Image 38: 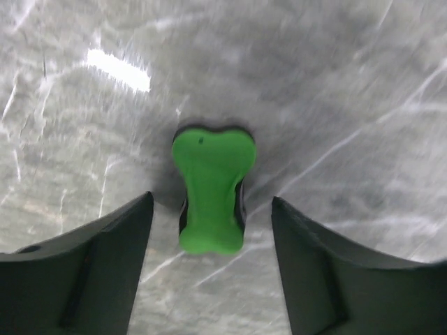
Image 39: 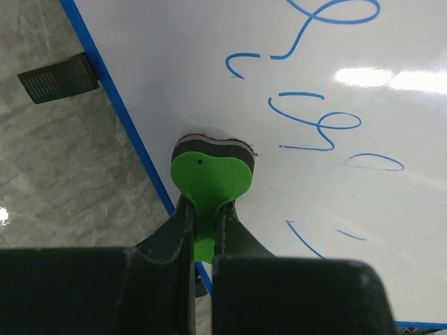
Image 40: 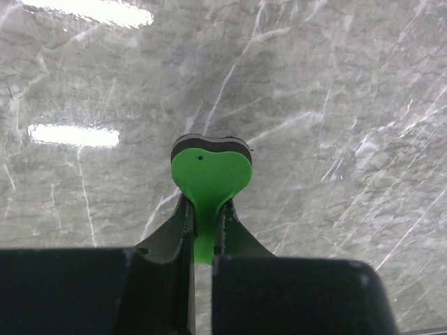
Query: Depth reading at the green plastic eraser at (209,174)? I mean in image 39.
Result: 11.9 cm.
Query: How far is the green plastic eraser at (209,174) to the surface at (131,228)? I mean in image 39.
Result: 8.7 cm.
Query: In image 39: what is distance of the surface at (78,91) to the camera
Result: 11.0 cm.
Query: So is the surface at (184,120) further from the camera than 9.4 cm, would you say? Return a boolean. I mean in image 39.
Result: True
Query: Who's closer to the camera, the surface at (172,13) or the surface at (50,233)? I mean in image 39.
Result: The surface at (172,13).
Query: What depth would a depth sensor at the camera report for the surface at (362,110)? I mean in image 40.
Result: 24.0 cm.
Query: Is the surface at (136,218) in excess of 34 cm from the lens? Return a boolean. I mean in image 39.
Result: False
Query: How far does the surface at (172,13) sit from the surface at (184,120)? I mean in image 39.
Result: 4.5 cm.
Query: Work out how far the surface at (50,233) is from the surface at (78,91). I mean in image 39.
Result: 8.7 cm.
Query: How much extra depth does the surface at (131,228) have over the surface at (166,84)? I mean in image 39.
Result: 5.5 cm.
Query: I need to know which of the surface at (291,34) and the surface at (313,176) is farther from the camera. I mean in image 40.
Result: The surface at (313,176).
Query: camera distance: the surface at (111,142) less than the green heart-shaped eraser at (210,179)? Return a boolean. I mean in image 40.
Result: False
